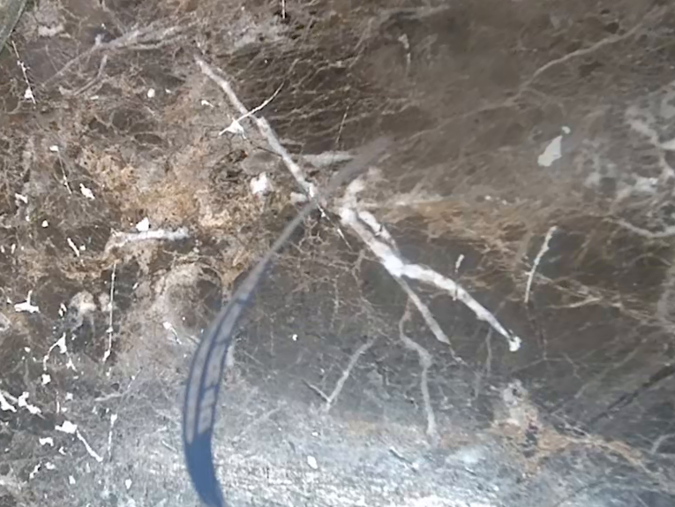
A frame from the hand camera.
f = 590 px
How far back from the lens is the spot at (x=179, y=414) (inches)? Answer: I'd say 10.7 inches.
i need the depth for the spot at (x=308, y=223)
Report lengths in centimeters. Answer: I'd estimate 25.2 centimeters.
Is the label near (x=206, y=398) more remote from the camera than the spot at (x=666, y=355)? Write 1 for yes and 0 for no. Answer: 1
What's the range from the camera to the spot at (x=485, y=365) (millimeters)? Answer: Somewhere near 240 millimeters.
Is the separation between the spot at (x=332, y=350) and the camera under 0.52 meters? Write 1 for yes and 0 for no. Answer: 1
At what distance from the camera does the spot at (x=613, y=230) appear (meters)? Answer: Maybe 0.229 meters.
